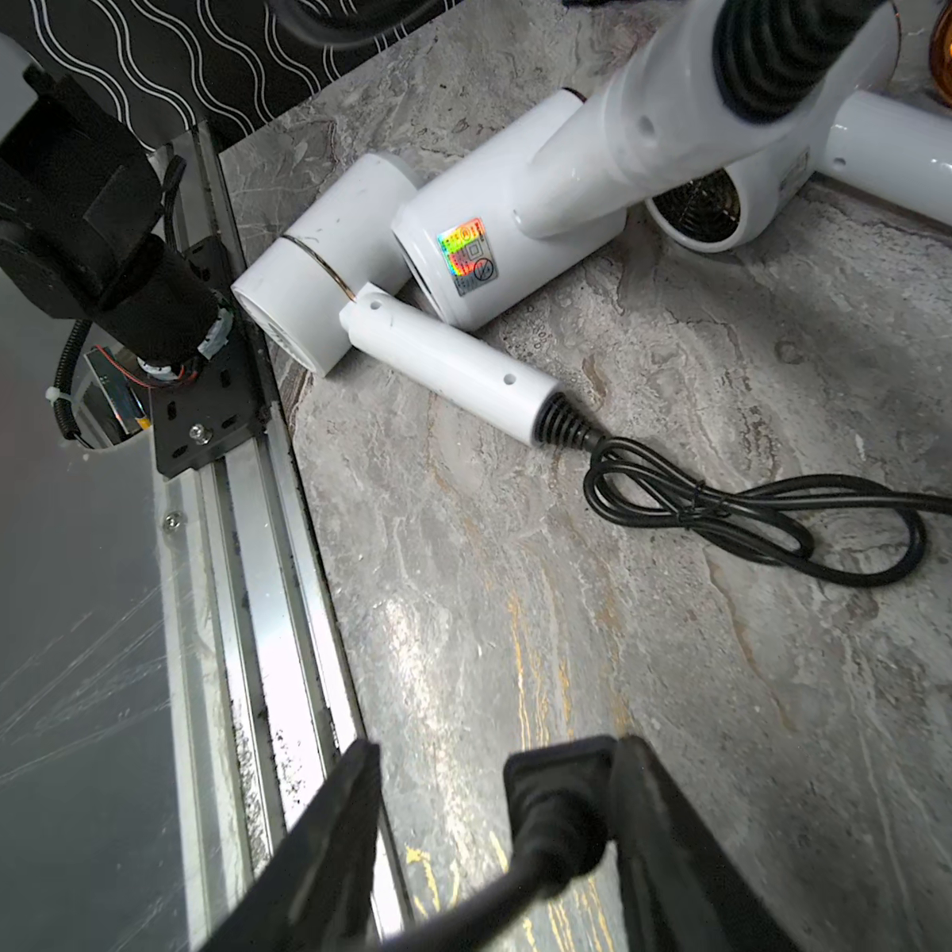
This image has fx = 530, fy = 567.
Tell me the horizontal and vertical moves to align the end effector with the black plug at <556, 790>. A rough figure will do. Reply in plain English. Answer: Before approaching the black plug at <556, 790>, the arm must first move 1 cm right and 0 cm down.
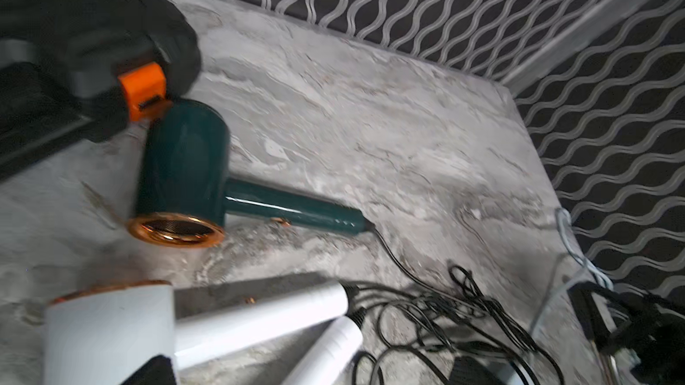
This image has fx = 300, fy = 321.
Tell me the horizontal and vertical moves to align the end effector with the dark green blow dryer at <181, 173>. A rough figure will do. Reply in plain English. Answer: Before approaching the dark green blow dryer at <181, 173>, the arm must first move 10 cm left and 1 cm up.
